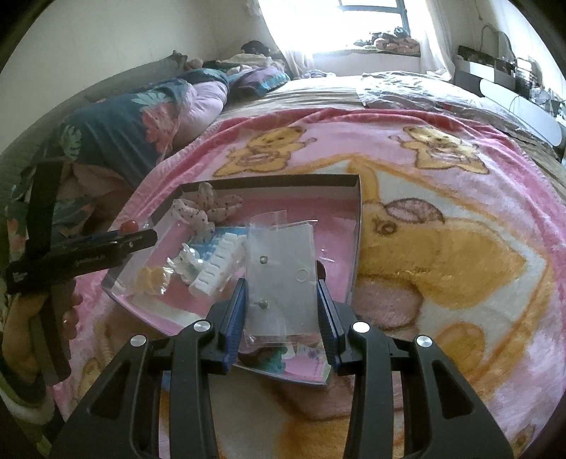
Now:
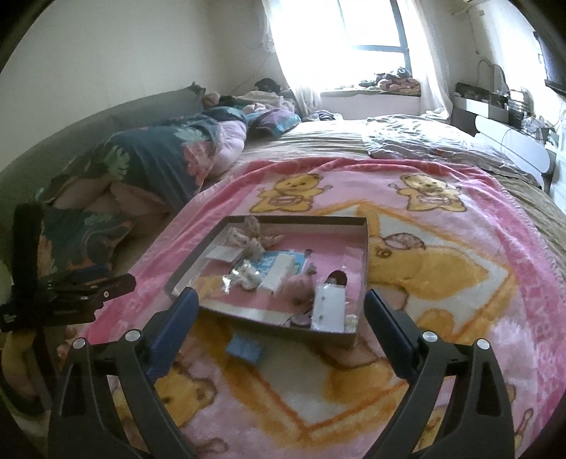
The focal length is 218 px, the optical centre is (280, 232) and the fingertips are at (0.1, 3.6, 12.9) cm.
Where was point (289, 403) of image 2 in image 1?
[230, 455]
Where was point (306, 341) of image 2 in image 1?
[257, 375]
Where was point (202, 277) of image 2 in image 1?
[146, 267]
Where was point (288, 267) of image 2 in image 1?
[234, 254]
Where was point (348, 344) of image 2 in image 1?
[319, 386]
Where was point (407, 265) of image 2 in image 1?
[420, 248]
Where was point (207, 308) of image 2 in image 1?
[130, 311]
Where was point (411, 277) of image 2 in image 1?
[426, 268]
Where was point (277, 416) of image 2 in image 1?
out of view
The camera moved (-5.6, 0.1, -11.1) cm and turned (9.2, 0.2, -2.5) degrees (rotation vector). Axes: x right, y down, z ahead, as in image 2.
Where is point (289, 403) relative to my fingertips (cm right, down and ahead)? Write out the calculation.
In image 1: (230, 455)
Lens distortion: too large to triangulate
Depth by eye: about 17.7 cm
Right of the camera: about 1.0 cm
Down from the camera: about 18.1 cm
From the fingertips = (right, down, depth) - fingertips = (1.0, 18.1, 17.7) - (0.1, 3.6, 12.9) = (0.9, 14.5, 4.8) cm
Would the fingertips close on that exact spot? no
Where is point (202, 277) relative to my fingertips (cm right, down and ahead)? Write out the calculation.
In image 1: (146, 267)
Lens distortion: too large to triangulate
Depth by eye: about 34.5 cm
Right of the camera: about -13.1 cm
Down from the camera: about 7.7 cm
From the fingertips = (right, down, depth) - fingertips = (-13.1, 7.7, 34.5) - (0.1, 3.6, 12.9) = (-13.2, 4.1, 21.6) cm
Would the fingertips close on that exact spot? no
